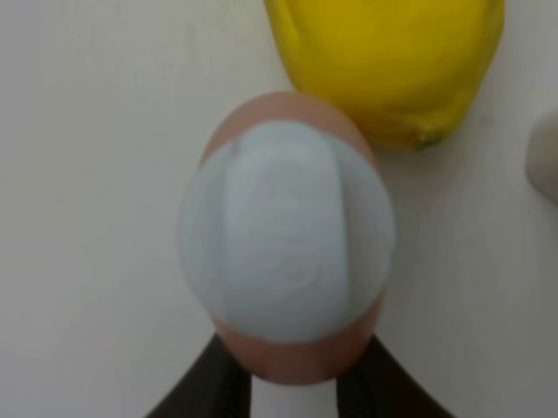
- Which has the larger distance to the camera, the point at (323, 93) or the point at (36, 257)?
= point at (36, 257)
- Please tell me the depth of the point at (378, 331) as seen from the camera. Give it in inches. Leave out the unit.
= 6.8
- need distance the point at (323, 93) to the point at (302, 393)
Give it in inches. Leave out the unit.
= 4.0
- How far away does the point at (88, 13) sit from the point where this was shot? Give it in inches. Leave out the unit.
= 6.6
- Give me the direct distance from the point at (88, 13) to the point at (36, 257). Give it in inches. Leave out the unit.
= 3.2
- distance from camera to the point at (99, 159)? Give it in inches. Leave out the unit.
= 6.8
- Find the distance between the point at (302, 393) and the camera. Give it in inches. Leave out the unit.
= 6.9
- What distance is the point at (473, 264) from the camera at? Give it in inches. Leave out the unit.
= 6.7
